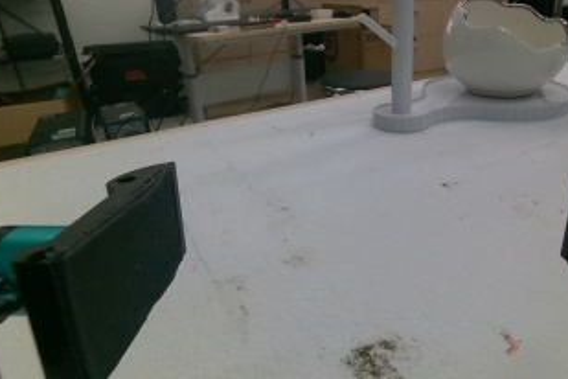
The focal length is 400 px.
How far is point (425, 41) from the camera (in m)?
2.939
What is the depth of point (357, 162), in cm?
32.9
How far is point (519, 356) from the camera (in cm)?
15.6
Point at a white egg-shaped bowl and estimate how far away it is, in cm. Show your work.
Location: (506, 45)
Edge pixels: (447, 28), (558, 72)
Size in the image = √((558 - 447)² + (72 - 28)²) = 119 px
True size ≈ 12.3 cm
Depth = focal length · true size / size in the image = 400 · 12.3 / 119 = 41.3 cm
